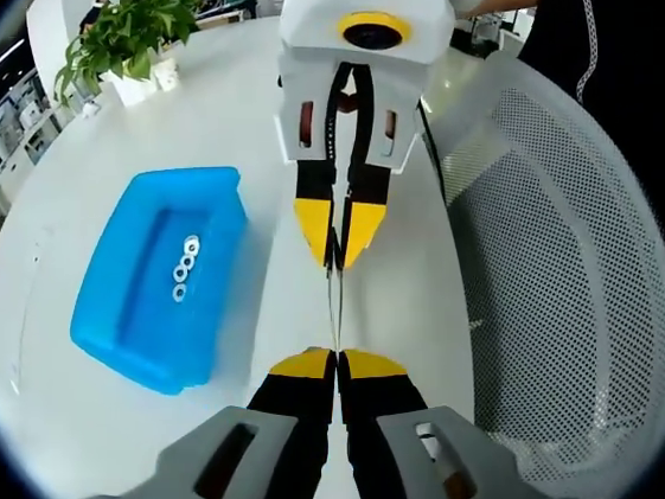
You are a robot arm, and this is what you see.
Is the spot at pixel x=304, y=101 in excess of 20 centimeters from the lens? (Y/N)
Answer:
N
